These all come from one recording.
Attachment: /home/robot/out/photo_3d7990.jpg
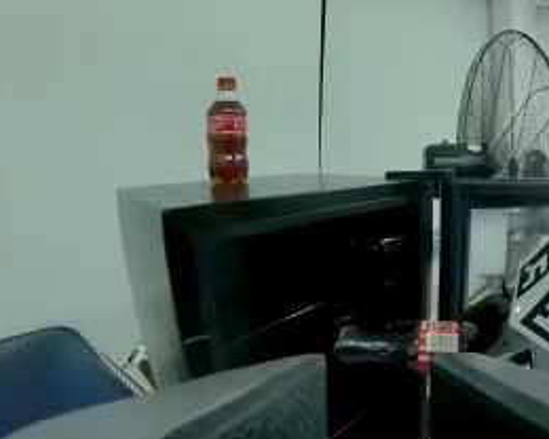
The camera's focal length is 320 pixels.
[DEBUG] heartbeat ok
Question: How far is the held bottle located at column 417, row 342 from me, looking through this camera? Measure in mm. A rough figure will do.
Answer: Roughly 305 millimeters.

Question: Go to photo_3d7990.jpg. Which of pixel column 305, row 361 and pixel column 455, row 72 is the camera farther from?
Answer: Pixel column 455, row 72 is the farther one.

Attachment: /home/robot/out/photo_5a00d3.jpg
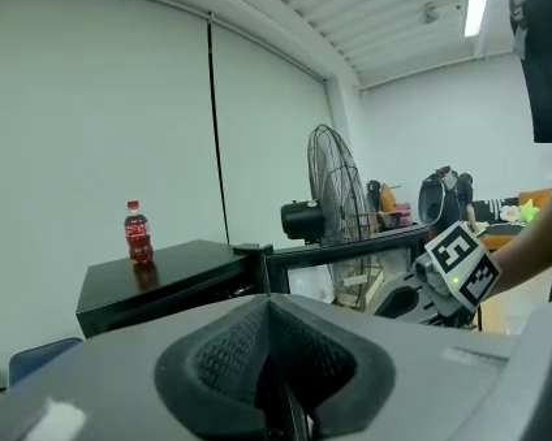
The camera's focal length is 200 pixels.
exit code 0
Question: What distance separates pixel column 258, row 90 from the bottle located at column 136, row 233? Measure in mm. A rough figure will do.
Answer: It's about 1407 millimeters.

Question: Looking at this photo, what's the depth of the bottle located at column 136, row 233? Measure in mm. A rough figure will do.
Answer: About 418 millimeters.

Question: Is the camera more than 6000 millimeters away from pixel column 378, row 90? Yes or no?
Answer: No

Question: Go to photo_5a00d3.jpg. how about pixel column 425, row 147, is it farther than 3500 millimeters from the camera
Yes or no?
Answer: No

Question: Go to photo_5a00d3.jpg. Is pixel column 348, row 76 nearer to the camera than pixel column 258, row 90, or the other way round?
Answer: Pixel column 258, row 90 is closest.

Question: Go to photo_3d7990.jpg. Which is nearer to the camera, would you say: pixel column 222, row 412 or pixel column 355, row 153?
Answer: Pixel column 222, row 412 is nearer.

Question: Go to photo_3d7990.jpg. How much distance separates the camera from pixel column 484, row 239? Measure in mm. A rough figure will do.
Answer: Somewhere near 398 millimeters.

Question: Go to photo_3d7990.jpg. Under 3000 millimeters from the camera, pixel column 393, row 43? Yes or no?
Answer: Yes

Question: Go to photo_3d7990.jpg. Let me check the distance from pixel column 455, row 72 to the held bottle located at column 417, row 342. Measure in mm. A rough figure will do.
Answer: Estimated: 1901 millimeters.

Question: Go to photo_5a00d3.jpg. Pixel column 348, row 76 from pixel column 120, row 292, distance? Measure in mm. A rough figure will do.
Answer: Approximately 3110 millimeters.

